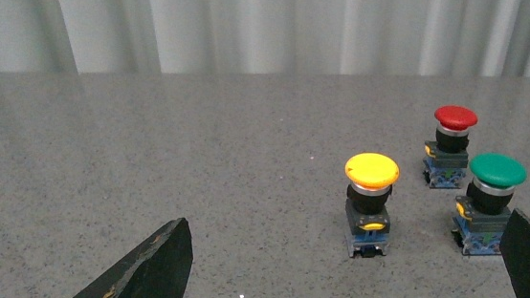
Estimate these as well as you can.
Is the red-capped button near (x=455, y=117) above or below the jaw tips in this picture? The red-capped button near (x=455, y=117) appears above the jaw tips in the picture.
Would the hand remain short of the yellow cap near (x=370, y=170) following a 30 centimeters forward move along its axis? no
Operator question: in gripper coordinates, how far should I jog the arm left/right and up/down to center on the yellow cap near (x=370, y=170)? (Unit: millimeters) Aligning the claw with the yellow cap near (x=370, y=170) in the tool frame takes 37 millimeters to the right and 81 millimeters down.
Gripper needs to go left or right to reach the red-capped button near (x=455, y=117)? I'd say right.
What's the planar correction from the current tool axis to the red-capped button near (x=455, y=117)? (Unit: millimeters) Shift 129 millimeters to the right and 82 millimeters down.
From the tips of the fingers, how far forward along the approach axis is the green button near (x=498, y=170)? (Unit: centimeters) 15 centimeters more.
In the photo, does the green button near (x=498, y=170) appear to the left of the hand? no
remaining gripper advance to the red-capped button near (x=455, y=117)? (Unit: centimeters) Around 24 centimeters forward.
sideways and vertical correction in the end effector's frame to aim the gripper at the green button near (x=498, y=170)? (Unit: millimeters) The in-plane displacement from the gripper axis to the green button near (x=498, y=170) amounts to 130 millimeters to the right and 82 millimeters down.
